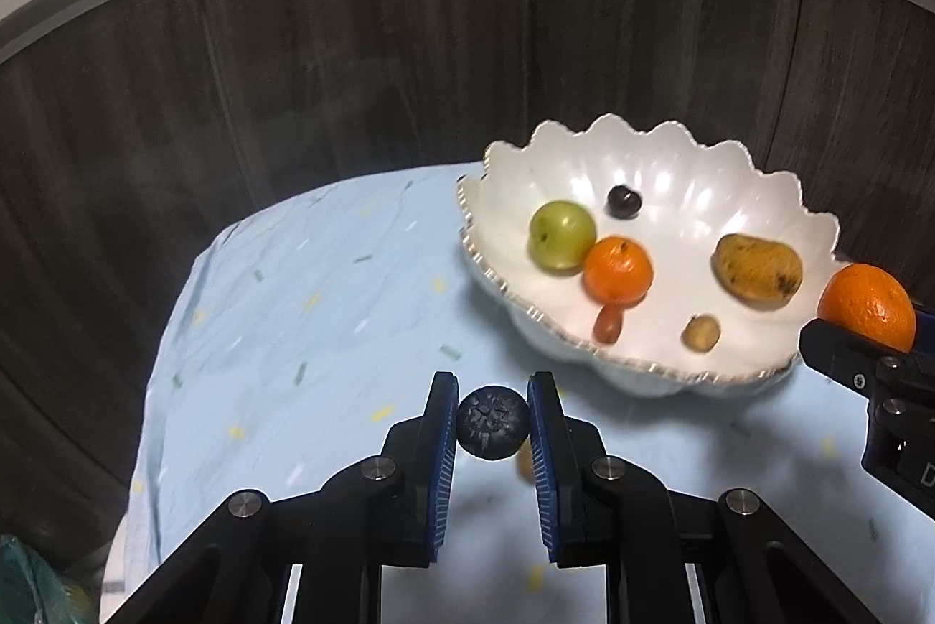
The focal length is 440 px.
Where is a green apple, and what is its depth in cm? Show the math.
Pixel: (562, 230)
Opposite edges: (562, 200), (562, 271)
Apparent span = 271 − 200 = 71 px
Physical span ≈ 4.9 cm
Distance from the camera = focal length × physical span / apparent span = 440 × 4.9 / 71 = 30.4 cm
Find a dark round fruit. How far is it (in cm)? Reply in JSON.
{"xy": [491, 414], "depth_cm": 10.7}
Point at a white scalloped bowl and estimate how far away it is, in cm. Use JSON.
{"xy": [702, 194], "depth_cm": 36.2}
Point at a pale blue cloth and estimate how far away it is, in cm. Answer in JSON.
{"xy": [311, 330], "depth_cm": 28.6}
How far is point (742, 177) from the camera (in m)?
0.34
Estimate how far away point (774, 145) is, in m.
0.42
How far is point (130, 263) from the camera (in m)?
0.35
